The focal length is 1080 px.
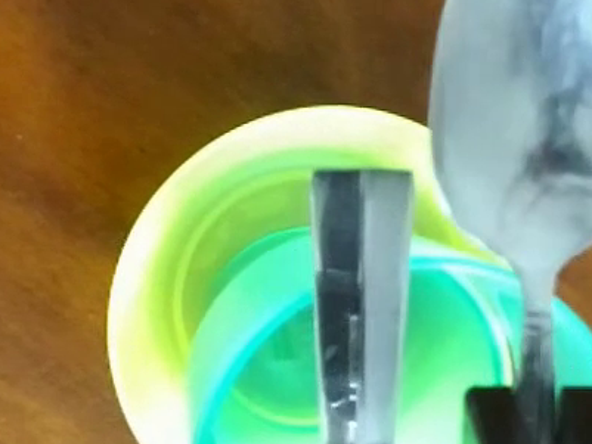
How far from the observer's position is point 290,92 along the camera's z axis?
13.11 inches

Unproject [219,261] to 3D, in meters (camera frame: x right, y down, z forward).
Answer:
(-0.021, 0.011, 0.303)

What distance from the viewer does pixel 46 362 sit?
330 millimetres

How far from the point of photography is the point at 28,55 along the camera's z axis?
0.32 m

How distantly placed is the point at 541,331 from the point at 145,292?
0.461ft

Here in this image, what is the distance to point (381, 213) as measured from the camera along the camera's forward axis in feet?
0.63

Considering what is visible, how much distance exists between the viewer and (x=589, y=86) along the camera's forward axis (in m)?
0.17

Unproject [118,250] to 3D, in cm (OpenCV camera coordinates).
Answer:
(-5.3, 0.9, 33.0)

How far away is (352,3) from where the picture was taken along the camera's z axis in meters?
0.33

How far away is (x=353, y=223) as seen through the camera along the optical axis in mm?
193

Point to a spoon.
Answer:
(545, 67)

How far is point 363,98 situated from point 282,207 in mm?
54

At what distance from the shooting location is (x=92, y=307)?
0.33 metres

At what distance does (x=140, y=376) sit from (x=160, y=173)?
66mm

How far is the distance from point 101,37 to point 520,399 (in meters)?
0.20
